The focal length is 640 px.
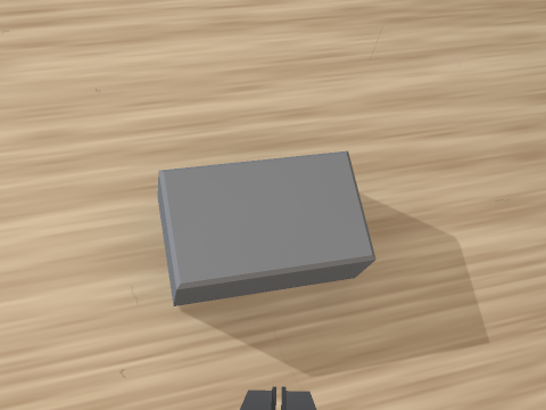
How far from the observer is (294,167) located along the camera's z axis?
19.9 centimetres

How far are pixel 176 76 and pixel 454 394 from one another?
14.5 centimetres

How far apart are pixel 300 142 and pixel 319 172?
0.109 ft

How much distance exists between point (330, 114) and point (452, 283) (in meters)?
0.075

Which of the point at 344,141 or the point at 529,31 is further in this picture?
the point at 529,31

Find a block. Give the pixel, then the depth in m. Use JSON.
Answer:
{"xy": [262, 226], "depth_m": 0.190}

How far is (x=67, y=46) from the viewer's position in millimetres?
228

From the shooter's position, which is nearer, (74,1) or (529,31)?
(74,1)

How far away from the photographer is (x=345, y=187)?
0.657ft

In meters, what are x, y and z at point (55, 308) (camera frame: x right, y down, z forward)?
(-0.066, 0.031, 0.195)

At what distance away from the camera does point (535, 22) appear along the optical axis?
0.273m

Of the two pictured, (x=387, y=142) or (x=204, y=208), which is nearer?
(x=204, y=208)

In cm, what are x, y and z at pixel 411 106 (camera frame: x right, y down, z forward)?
(5.3, -3.8, 24.5)

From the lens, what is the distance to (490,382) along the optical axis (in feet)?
0.693

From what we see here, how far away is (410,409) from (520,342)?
1.87 inches

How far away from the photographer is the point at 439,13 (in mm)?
265

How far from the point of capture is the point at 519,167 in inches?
9.61

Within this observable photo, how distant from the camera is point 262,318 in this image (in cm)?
20.5
